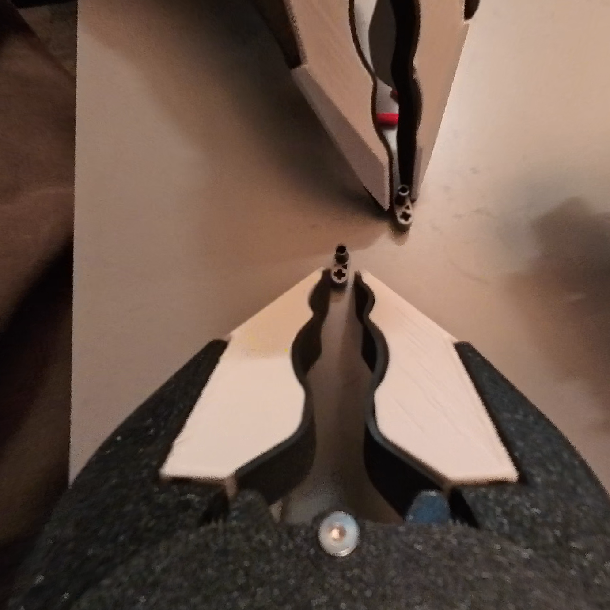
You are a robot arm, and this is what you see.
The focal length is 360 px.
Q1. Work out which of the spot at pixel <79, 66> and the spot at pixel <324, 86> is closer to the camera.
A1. The spot at pixel <324, 86>.

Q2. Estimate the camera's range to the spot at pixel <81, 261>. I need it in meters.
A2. 0.173 m.

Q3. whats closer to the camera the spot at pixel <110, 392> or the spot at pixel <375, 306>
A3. The spot at pixel <375, 306>.

